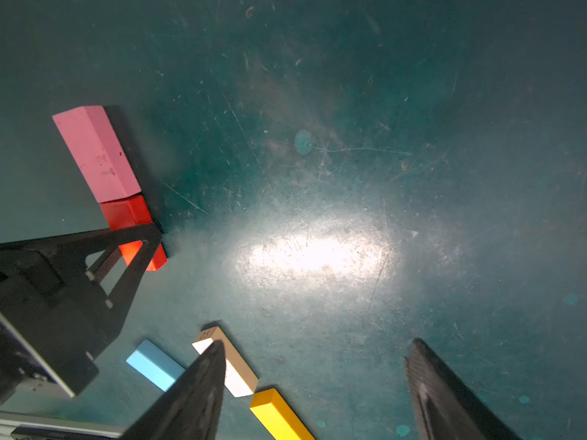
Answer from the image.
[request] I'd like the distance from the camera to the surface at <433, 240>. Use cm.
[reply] 16.9
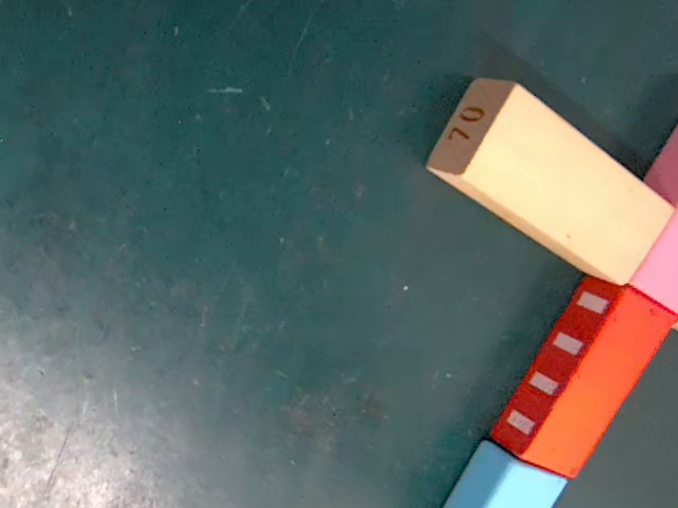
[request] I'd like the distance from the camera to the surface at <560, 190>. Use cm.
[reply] 21.6
